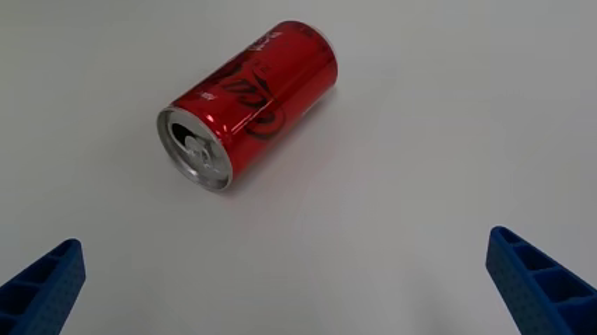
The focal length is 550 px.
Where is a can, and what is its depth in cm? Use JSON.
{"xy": [248, 103], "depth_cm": 28.4}
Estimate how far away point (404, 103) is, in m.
0.350
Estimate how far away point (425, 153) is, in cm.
31.4
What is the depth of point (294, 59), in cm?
31.1
